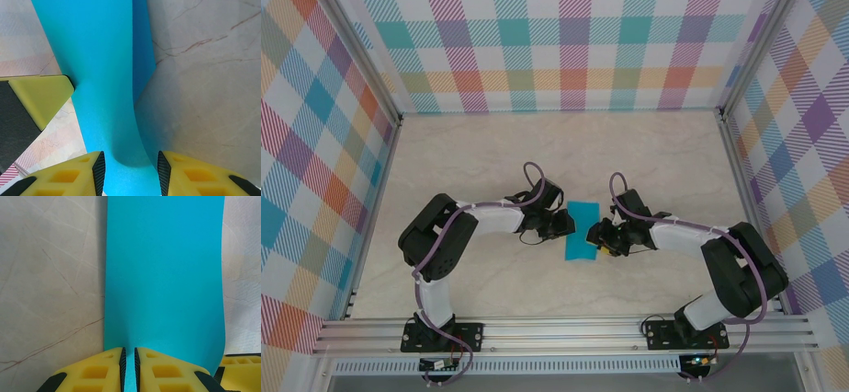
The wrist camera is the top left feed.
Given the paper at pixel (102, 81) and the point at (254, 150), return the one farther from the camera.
I'd go with the paper at pixel (102, 81).

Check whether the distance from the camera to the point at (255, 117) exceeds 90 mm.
No.

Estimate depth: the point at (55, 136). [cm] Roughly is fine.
Roughly 21 cm.

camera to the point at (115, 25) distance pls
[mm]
Close to 84 mm.

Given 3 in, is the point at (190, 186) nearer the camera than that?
Yes.

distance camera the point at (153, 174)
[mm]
Somewhere near 112 mm.

